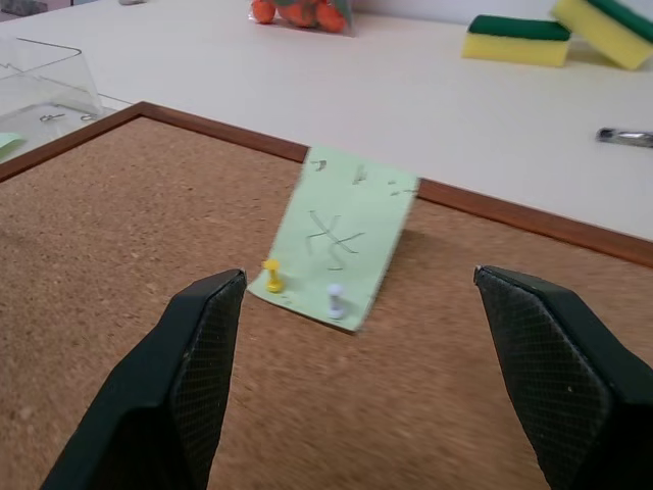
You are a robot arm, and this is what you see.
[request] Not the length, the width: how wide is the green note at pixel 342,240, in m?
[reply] Looks like 0.050 m.
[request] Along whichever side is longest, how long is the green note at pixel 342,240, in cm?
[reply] Maybe 7.1 cm.
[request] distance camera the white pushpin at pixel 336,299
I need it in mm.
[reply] The white pushpin at pixel 336,299 sits about 161 mm away.
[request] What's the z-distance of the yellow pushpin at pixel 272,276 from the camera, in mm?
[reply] 164 mm, roughly.
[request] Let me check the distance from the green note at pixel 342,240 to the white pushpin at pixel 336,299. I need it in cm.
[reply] It comes to 2.6 cm.
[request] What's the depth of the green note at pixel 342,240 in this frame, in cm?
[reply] That's 17.1 cm.
